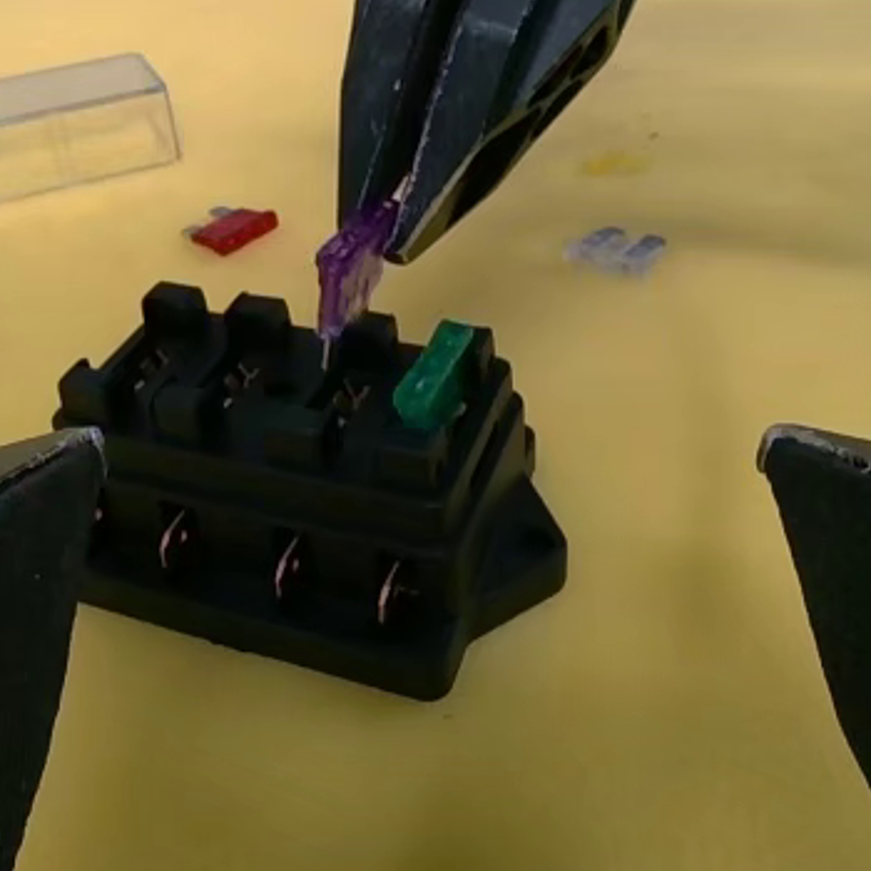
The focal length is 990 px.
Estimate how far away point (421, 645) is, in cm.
12.8
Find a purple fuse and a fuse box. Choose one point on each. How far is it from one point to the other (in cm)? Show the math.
Purple fuse: at (349, 272), depth ≈ 13.1 cm
Fuse box: at (307, 491), depth ≈ 13.1 cm
Gap across the image ≈ 3.0 cm
Depth gap = 13.1 - 13.1 = 0.0 cm
Straight-line distance = sqrt(gap across the image^2 + depth gap^2) = sqrt(3.0^2 + 0.0^2) = 3.0 cm
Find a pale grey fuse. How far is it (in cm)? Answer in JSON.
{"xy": [615, 245], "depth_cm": 22.2}
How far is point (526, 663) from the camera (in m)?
0.131
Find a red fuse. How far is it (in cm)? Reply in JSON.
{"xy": [232, 232], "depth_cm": 24.2}
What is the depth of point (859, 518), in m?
0.085
